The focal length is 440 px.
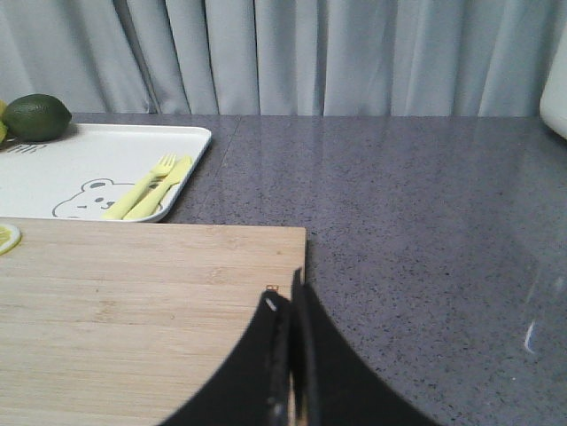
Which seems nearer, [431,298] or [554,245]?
[431,298]

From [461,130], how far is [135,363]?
0.58 metres

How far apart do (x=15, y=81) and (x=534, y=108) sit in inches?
33.92

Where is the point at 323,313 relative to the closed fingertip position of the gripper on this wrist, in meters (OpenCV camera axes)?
(0.007, -0.007, -0.019)

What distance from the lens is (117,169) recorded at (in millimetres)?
563

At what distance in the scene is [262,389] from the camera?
0.232 feet

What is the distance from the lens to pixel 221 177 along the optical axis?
0.54m

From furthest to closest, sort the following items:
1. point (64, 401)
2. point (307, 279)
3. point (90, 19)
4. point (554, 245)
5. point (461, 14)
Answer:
1. point (90, 19)
2. point (461, 14)
3. point (554, 245)
4. point (307, 279)
5. point (64, 401)

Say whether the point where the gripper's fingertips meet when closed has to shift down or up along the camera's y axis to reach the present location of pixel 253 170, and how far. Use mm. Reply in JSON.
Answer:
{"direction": "up", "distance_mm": 73}

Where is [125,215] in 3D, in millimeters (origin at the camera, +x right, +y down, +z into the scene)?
(-159, 13, 448)

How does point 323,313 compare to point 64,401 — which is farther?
point 64,401

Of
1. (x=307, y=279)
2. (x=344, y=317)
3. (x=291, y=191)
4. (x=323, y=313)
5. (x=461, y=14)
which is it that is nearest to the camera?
(x=323, y=313)

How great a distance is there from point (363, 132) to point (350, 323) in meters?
0.40

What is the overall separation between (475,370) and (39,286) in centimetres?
32.6

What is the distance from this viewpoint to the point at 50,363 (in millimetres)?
280

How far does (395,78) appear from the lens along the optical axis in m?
0.70

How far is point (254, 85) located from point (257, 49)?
5.8 cm

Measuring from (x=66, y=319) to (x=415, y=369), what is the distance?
9.68 inches

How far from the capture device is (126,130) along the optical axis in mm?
669

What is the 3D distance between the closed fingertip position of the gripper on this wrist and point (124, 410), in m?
0.18

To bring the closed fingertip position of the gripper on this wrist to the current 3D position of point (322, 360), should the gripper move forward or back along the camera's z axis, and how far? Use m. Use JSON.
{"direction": "back", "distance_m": 0.038}

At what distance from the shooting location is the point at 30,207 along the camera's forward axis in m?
0.48

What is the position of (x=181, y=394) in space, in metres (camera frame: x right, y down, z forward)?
(-0.059, 0.113, 0.259)

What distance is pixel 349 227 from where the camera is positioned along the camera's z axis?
442 millimetres

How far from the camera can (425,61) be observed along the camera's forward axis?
677 mm

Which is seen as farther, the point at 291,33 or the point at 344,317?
the point at 291,33

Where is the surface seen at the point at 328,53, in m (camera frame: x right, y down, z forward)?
(0.074, -0.232, 0.682)
